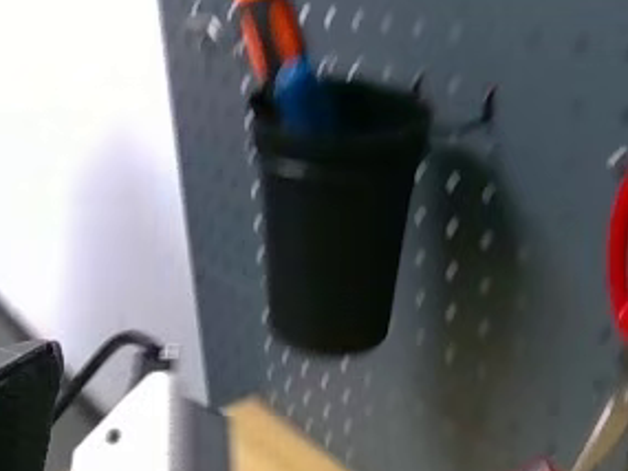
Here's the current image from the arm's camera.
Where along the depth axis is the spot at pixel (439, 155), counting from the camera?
0.441 meters from the camera.
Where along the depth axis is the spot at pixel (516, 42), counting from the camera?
0.383 meters from the camera.
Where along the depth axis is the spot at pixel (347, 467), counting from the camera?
0.620 meters from the camera.
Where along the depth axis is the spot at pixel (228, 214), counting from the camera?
0.661 meters from the camera.
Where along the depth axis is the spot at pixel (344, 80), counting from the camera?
0.418 meters from the camera.
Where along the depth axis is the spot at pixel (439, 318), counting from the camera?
0.478 meters from the camera.
